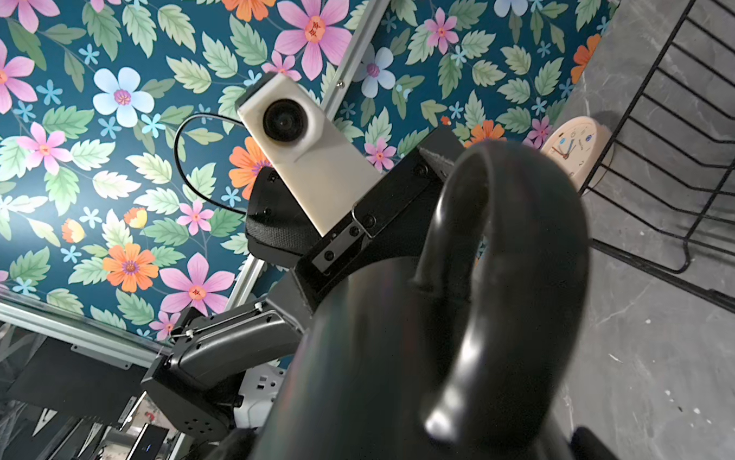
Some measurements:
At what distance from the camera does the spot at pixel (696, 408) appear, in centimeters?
About 28.7 cm
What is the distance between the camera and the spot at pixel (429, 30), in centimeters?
About 68.5 cm
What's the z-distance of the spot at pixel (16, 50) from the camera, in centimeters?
About 64.1 cm
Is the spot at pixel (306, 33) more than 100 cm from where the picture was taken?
Nope
